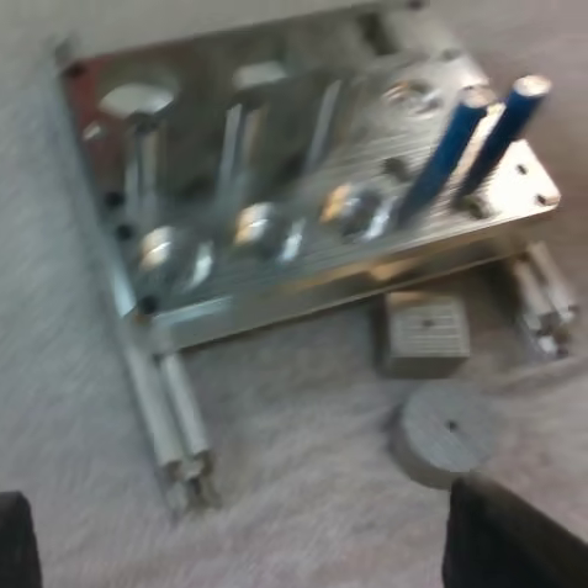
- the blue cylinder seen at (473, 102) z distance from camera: 376 millimetres
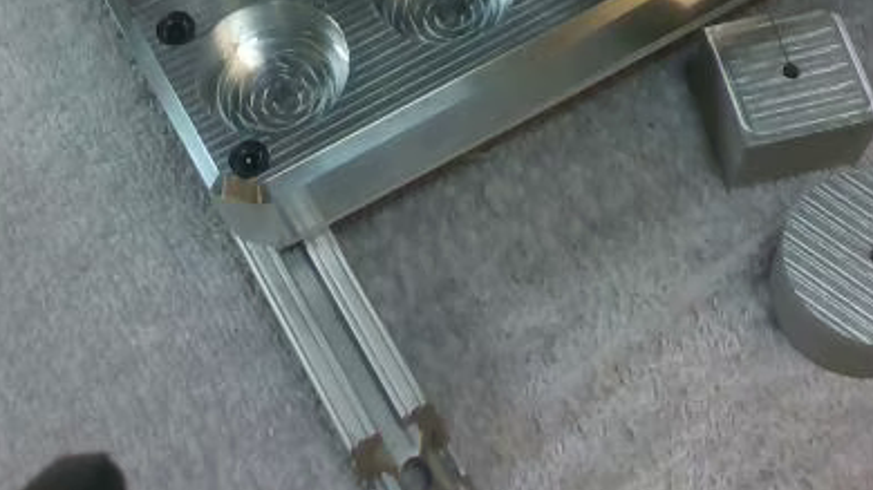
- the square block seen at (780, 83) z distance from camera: 364 millimetres
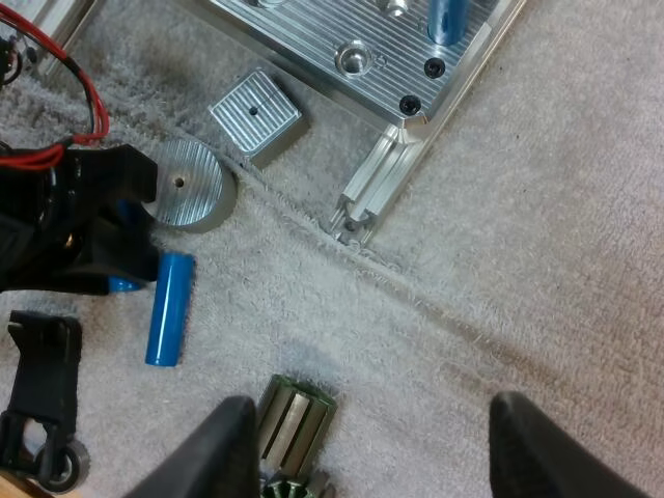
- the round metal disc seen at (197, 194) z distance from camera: 347 millimetres
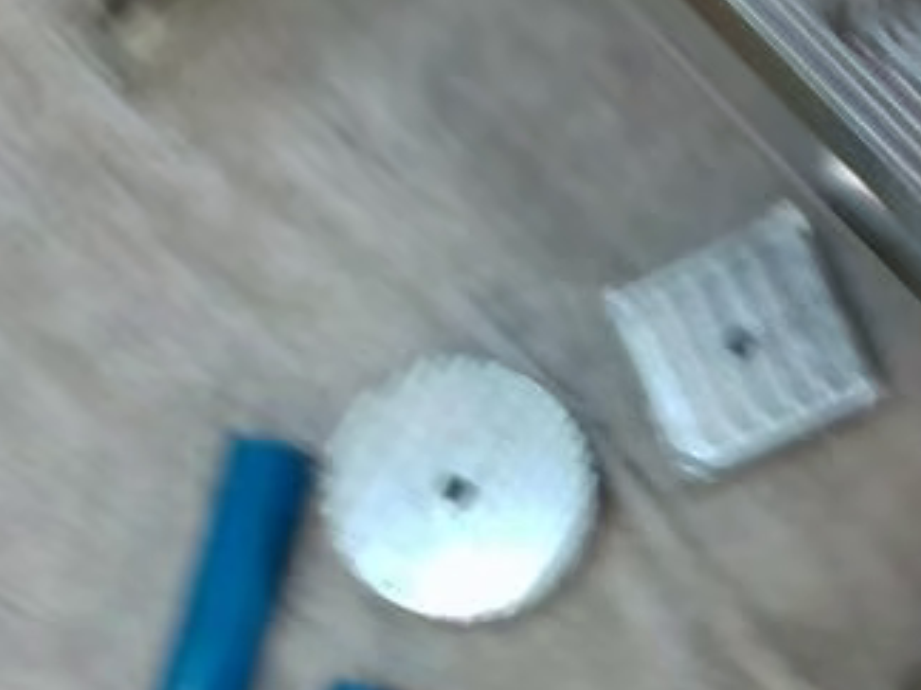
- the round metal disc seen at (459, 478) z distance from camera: 315 millimetres
